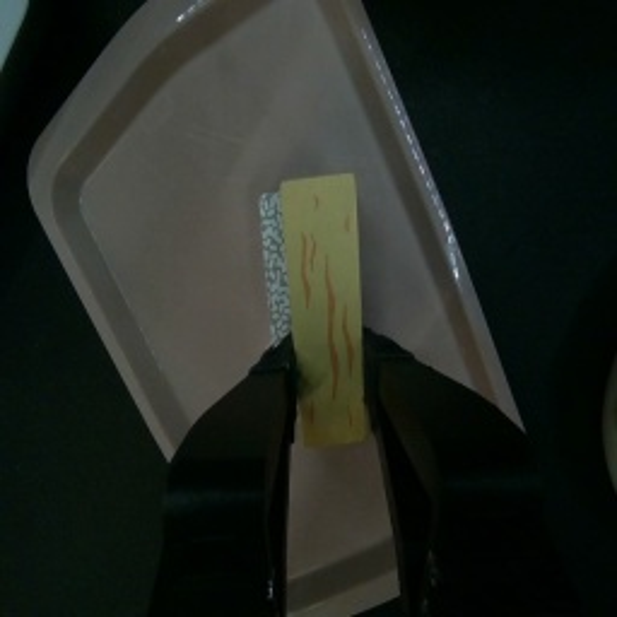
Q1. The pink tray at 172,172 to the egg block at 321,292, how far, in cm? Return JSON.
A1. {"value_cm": 8.2}

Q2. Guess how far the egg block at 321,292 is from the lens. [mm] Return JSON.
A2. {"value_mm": 125}

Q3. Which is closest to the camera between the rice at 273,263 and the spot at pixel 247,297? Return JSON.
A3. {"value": "rice at 273,263"}

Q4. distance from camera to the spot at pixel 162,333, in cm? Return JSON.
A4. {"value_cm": 17.2}

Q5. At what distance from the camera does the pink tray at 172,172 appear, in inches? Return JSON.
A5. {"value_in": 6.3}

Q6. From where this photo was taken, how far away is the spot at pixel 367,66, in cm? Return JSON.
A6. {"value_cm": 14.3}

